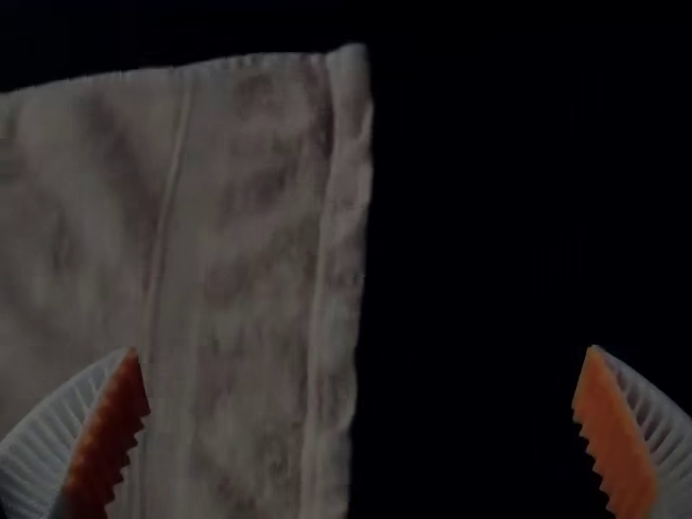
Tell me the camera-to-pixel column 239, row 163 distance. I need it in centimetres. 24.0cm.
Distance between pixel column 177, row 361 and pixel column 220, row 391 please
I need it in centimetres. 2.2cm.
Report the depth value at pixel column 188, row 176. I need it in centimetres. 24.3cm.
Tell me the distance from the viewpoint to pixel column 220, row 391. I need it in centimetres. 21.4cm.
